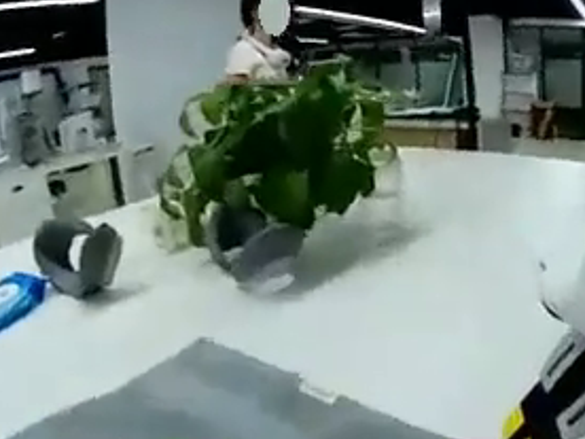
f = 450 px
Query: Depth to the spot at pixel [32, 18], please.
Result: Approx. 463.5 cm
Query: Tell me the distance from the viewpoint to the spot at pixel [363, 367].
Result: Approx. 39.1 cm
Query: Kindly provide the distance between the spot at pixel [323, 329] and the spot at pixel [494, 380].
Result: Approx. 19.0 cm
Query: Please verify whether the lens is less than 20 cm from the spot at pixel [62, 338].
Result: No
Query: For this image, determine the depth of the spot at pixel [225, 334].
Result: Approx. 47.8 cm
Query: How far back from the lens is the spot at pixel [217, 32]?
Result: Approx. 341.4 cm
